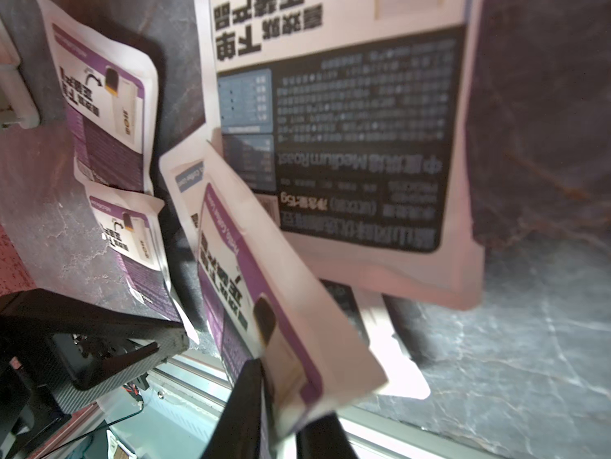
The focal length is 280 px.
Say the depth of the spot at pixel column 405, row 128. Reply in plain English.
Answer: Approximately 90 millimetres.
If you stretched a string from the spot at pixel column 405, row 126 straight to the purple bag seen at column 270, row 295, how long would it be? Reply in plain English.
Answer: Straight line: 65 millimetres.
What's the range from the camera to the purple bag seen at column 270, row 295? Reply in plain English.
Answer: Its depth is about 84 millimetres.
Of the spot at pixel column 360, row 94 and the spot at pixel column 65, row 238, which has the smaller depth? Reply in plain English.
Answer: Looks like the spot at pixel column 360, row 94.
Guess how far the spot at pixel column 485, row 220 is from the lens. Reply in plain English.
Answer: 100 millimetres, roughly.
Give me the depth of the spot at pixel column 563, row 140. Reply in plain English.
Answer: Roughly 83 millimetres.
Can you tell how far the spot at pixel column 405, row 126 is from the camera? Reply in plain English.
Answer: Its depth is about 90 millimetres.
